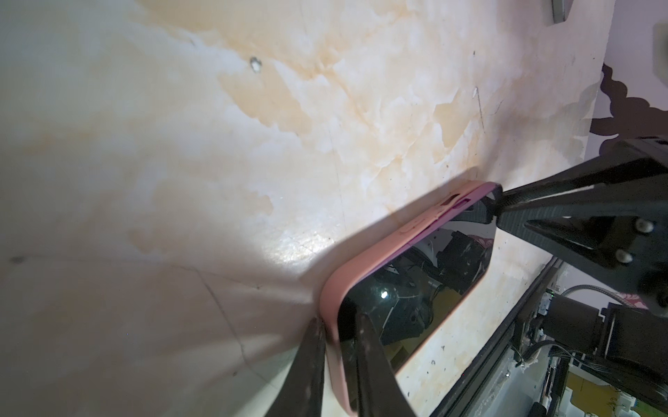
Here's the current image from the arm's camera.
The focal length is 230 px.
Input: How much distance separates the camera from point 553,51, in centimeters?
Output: It's 24.0cm away.
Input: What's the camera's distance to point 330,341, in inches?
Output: It's 3.7in away.
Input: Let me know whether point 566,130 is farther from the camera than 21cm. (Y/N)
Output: Y
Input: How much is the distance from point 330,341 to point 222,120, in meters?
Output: Straight line: 0.085m.
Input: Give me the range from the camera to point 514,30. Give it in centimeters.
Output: Maybe 17.3cm.
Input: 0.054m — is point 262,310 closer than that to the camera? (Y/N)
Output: N
